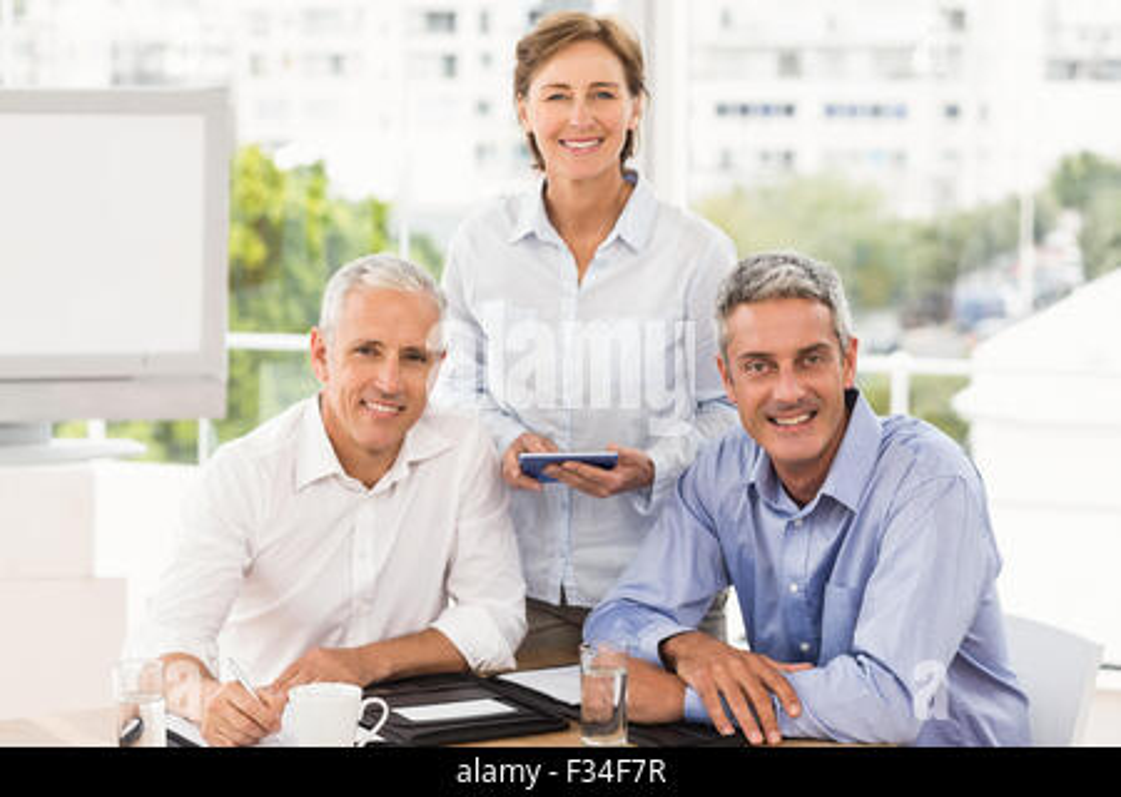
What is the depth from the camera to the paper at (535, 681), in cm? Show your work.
Edges: (498, 677), (580, 667)
Actual size across the view ≈ 12.4 cm
Size in pixels = sqrt((580 - 498)^2 + (677 - 667)^2) = 83 px
Focal length ≈ 1510 px
Depth = focal length * actual size / size in pixels = 1510 * 12.4 / 83 = 225.6 cm
